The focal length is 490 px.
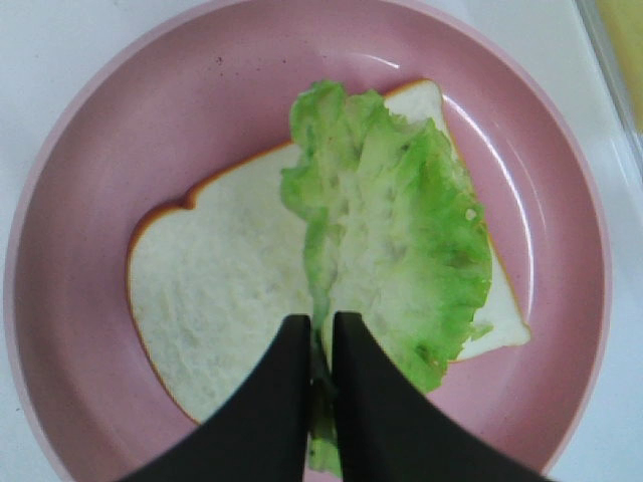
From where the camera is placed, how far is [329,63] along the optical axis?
186 mm

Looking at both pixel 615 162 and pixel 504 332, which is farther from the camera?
pixel 615 162

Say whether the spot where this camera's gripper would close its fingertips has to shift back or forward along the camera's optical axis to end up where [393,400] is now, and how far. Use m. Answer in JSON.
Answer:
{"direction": "back", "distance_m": 0.041}

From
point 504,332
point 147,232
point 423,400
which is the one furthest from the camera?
point 504,332

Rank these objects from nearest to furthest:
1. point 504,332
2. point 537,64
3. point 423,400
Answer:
point 423,400 < point 504,332 < point 537,64

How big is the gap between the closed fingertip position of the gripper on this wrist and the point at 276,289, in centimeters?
5.5

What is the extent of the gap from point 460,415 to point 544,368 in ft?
0.13

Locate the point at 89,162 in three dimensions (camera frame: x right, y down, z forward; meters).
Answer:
(-0.078, -0.019, 0.169)

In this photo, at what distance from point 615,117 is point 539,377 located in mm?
119

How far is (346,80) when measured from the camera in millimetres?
189

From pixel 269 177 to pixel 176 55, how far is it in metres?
0.05

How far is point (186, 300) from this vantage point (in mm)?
169

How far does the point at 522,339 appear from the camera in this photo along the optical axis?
0.19 metres

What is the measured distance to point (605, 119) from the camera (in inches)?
8.75

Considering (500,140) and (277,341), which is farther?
(500,140)

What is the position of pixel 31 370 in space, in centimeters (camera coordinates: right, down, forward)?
(-9.1, 4.8, 15.8)

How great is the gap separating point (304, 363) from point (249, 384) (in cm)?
1.2

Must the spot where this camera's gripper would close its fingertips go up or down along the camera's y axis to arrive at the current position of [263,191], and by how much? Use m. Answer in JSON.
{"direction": "up", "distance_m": 0.041}

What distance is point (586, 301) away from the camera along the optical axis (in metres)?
0.20

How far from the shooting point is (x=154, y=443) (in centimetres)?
18.0

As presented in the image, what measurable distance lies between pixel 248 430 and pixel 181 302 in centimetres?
10.4

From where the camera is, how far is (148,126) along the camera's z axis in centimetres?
17.6

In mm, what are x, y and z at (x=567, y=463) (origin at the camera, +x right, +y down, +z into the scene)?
(111, 110, 224)

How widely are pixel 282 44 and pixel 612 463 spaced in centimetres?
23.4

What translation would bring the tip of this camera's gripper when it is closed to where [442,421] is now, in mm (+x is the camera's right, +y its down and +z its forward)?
(18, -2, -47)

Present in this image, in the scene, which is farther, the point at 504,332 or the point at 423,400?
the point at 504,332

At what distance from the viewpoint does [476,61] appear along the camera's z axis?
0.18 m
